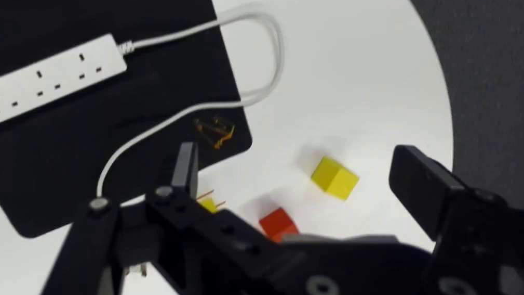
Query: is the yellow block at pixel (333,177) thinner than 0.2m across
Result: yes
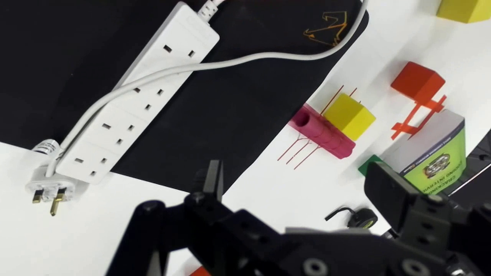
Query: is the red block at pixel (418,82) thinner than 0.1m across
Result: yes
